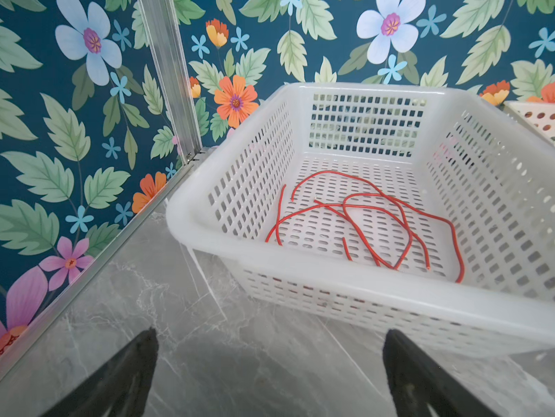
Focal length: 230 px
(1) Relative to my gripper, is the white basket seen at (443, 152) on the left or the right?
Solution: Right
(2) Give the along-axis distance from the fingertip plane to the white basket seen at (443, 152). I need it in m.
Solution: 0.262 m
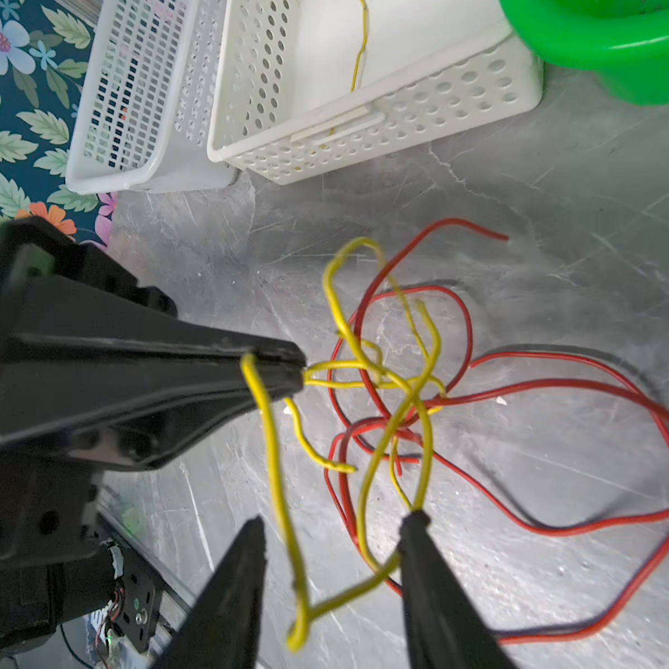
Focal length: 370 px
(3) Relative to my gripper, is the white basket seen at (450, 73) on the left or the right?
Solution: Right
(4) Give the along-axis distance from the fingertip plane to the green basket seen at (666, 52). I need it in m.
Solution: 0.093 m
